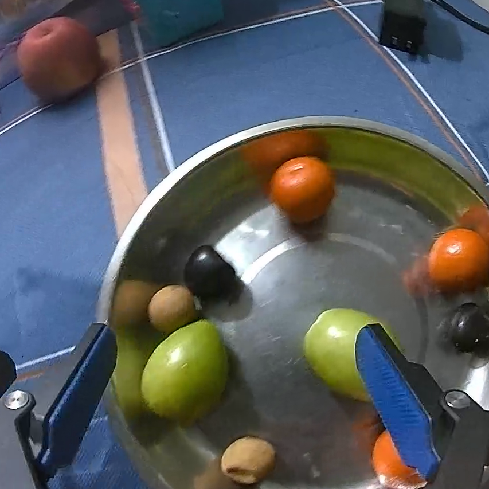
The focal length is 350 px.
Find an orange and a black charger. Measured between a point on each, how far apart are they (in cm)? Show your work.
Orange: pixel (303, 183), depth ≈ 18.2 cm
Black charger: pixel (402, 30), depth ≈ 23.2 cm
Offset across the image ≈ 17.6 cm
Depth offset = 23.2 − 18.2 = 5.0 cm
Distance = √(offset across the image² + depth offset²) = √(17.6² + 5.0²) = 18.3 cm
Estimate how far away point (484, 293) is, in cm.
16.4
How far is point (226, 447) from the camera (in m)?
0.163
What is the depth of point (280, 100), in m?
0.243
